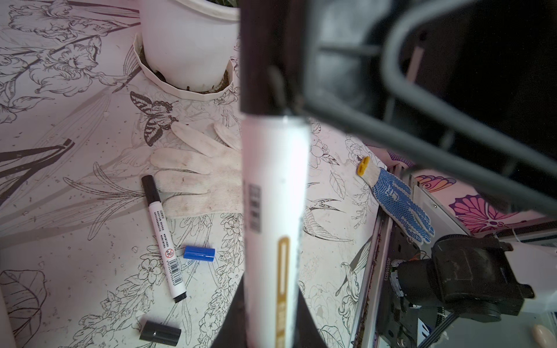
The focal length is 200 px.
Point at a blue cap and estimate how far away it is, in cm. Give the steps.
Position in the image: (204, 254)
Edges: (184, 251), (214, 255)
Size in pixels = √((214 - 184)² + (255 - 251)²) = 30 px
Real size ≈ 3.4 cm
Depth = focal length · real size / size in pixels = 200 · 3.4 / 30 = 22.7 cm
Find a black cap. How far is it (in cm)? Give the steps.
Position in the image: (149, 187)
Edges: (146, 175), (154, 201)
Size in pixels = √((154 - 146)² + (201 - 175)²) = 27 px
Real size ≈ 3.2 cm
Depth = focal length · real size / size in pixels = 200 · 3.2 / 27 = 23.7 cm
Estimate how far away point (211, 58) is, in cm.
29.2
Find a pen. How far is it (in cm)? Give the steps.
Position in the image: (171, 264)
Edges: (146, 175), (180, 300)
Size in pixels = √((180 - 146)² + (300 - 175)²) = 130 px
Real size ≈ 13.7 cm
Depth = focal length · real size / size in pixels = 200 · 13.7 / 130 = 21.1 cm
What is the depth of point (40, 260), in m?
0.177
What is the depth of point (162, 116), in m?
0.294
